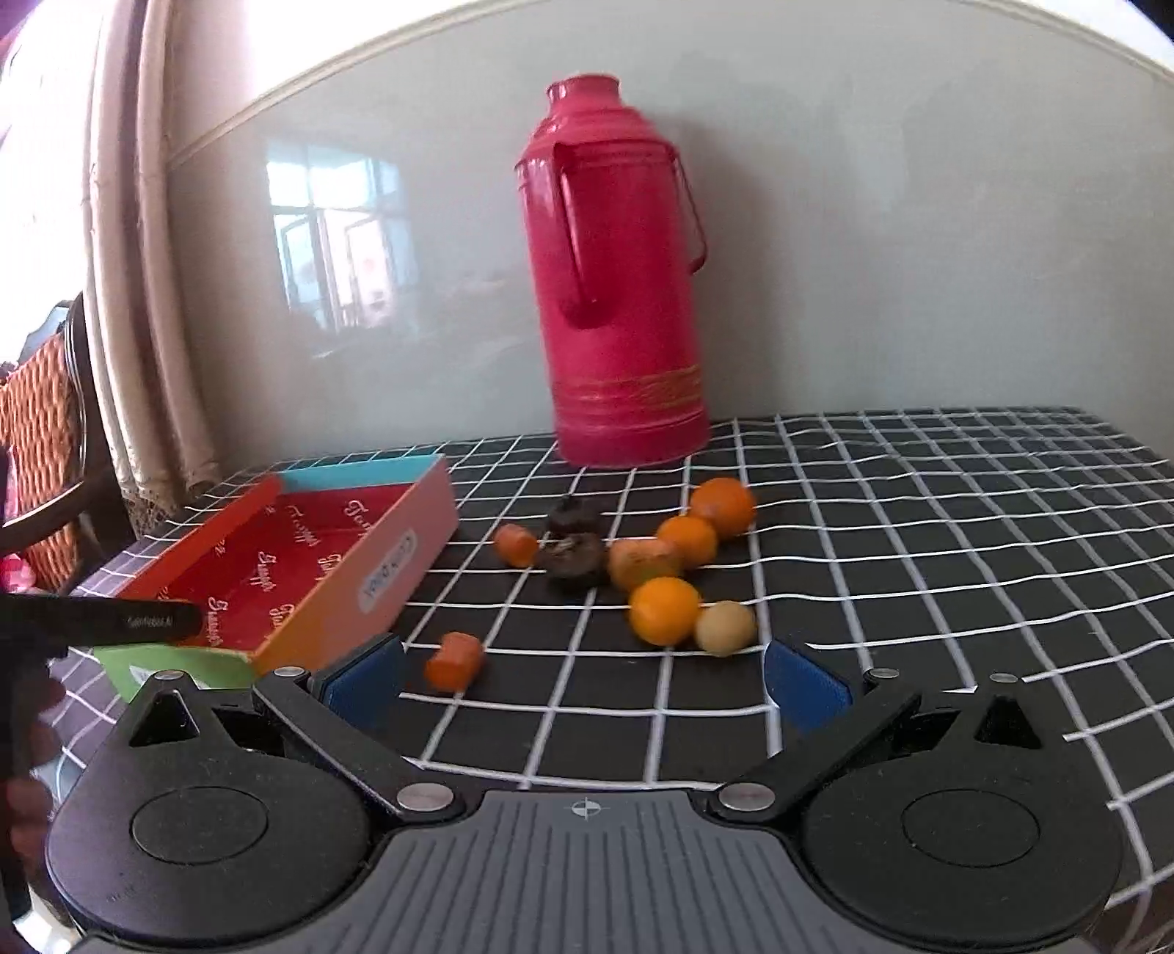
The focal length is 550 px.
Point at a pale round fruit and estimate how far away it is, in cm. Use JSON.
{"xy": [725, 627], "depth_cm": 22.8}
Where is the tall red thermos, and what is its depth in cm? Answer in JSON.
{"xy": [616, 293], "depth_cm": 41.2}
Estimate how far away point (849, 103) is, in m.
0.413
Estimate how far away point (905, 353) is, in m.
0.508
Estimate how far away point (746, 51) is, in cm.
41.3
